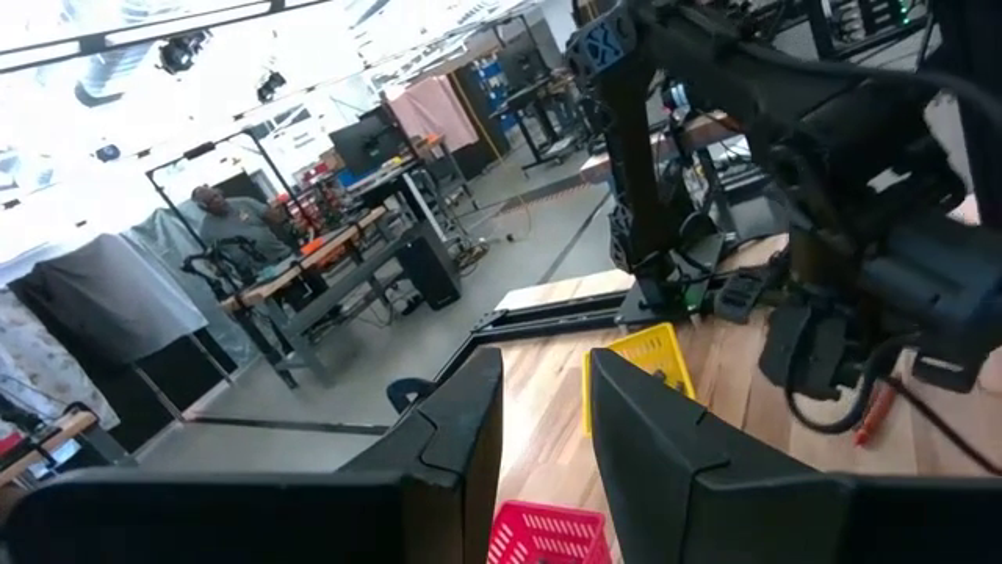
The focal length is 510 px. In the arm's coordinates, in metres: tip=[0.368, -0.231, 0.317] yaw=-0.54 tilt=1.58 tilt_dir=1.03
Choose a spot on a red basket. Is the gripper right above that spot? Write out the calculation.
Red basket: at (540, 533)
Spot straight below the gripper: below the image
Gap right in the image ≈ -0.115 m
Gap up in the image ≈ 0.264 m
Image right, in the arm's axes = (cos(yaw), sin(yaw)) = (cos(-0.54), sin(-0.54)) = (0.858, -0.514)
Image up, in the arm's axes = (-sin(yaw), cos(yaw)) = (0.514, 0.858)
Move = gap right * image right + gap up * image up = -0.115 * (0.858, -0.514) + 0.264 * (0.514, 0.858) = (0.037, 0.286) m
Goal = tip + move = (0.368, -0.231) + (0.037, 0.286) = (0.405, 0.055) m
Length of the move = sqrt(0.037^2 + 0.286^2) = 0.288 m
Lined up (within 0.02 m)? 0.288 >= 0.02, so no
